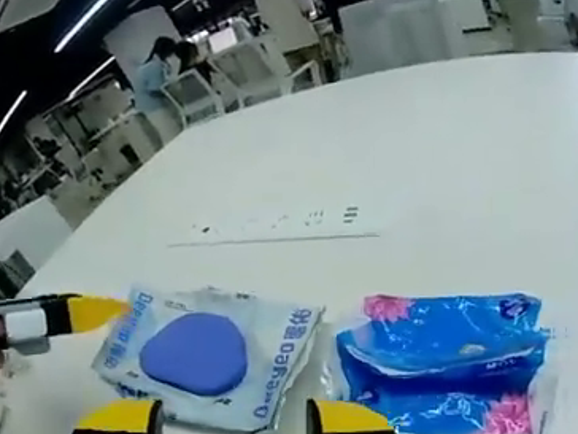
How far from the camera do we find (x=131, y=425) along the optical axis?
0.07 metres

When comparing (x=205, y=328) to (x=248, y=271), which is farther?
(x=248, y=271)

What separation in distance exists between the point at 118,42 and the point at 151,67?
2.74 m

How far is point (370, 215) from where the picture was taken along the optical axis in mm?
334

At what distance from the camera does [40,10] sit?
7.729 ft

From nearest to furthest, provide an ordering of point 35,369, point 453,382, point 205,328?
point 453,382 → point 205,328 → point 35,369

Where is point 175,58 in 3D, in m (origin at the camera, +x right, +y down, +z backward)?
(-1.007, -1.551, -2.826)

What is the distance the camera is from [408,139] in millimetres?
435

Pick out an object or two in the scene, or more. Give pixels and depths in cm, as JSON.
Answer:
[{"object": "blue patterned packet", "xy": [448, 372], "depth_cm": 15.6}]

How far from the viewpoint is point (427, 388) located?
0.16 meters

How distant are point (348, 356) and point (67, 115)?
18.755 feet

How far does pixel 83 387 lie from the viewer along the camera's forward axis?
10.54 inches

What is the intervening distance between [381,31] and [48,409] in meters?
1.55

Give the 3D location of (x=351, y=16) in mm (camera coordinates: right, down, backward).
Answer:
(308, -864, -1256)

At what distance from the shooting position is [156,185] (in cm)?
70.8

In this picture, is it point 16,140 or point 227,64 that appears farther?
point 16,140

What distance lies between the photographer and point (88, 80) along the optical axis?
4.49 meters

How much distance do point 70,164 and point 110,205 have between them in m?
4.66
